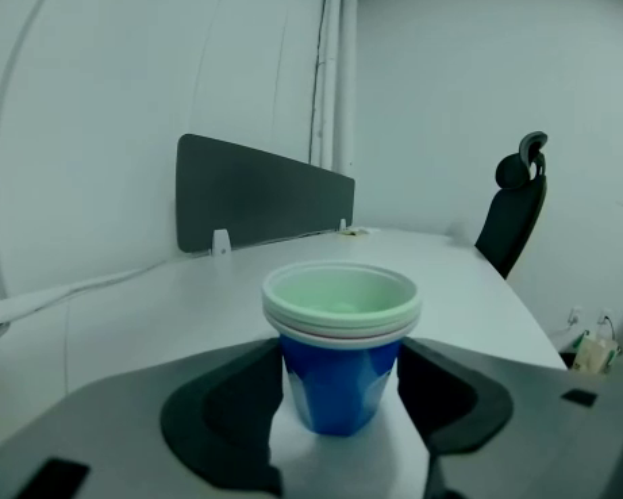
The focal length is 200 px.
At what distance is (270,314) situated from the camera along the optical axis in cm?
7.5

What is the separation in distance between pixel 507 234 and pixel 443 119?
31.03 inches

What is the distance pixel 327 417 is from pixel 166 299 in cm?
25.5

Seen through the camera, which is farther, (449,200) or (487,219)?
(449,200)

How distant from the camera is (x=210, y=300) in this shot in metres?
0.251

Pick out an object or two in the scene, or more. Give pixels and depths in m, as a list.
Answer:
- white counter (479, 288): 0.279 m
- stacked paper cups (343, 342): 0.062 m

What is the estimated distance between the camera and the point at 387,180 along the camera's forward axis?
3.400ft

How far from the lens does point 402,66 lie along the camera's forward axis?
84.9cm

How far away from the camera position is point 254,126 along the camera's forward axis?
0.611m

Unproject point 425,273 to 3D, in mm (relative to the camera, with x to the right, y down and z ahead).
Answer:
(220, 49, 359)

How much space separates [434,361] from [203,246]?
0.457 m

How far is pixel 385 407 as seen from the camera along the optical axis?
100mm

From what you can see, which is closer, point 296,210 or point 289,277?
point 289,277

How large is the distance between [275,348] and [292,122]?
2.853ft

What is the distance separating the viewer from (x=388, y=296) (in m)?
0.096

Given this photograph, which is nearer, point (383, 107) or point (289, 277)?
point (289, 277)

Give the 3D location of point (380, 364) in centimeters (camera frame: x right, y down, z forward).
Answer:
(2.6, 4.6, 7.2)

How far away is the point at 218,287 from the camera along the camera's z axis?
292 mm
